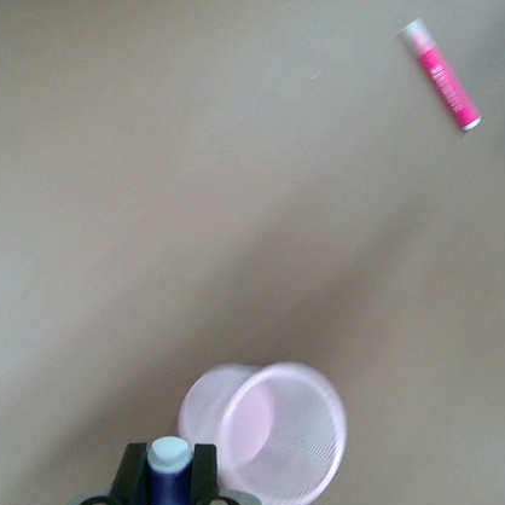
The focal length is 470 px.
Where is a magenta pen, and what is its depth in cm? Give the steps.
Location: (416, 33)
Edge pixels: (409, 23), (473, 126)
Size in pixels = √((473 - 409)² + (126 - 23)²) = 121 px
True size ≈ 13.4 cm
Depth = focal length · true size / size in pixels = 470 · 13.4 / 121 = 52.0 cm
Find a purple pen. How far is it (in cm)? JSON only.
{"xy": [168, 458], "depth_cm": 14.6}
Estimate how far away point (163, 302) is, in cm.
38.3
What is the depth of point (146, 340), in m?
0.376
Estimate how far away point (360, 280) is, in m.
0.451
